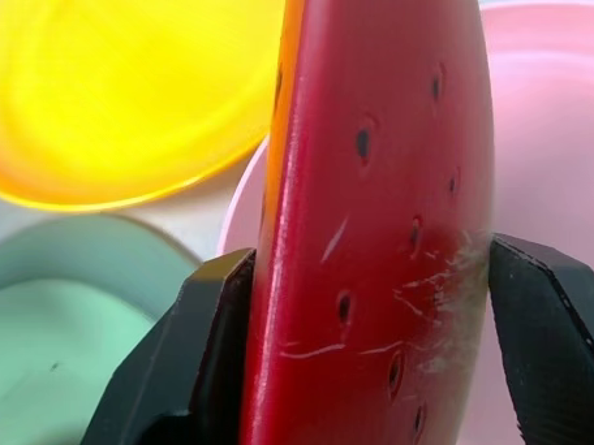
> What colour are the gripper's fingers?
The gripper's fingers are black.
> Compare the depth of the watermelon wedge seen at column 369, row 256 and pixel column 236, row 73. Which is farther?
Pixel column 236, row 73.
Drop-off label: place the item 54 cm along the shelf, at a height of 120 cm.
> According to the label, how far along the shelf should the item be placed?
54 cm
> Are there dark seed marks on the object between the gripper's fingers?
Yes, there are.
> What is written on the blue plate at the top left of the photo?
The plate at the top left is yellow, not blue, and no writing is visible on it.
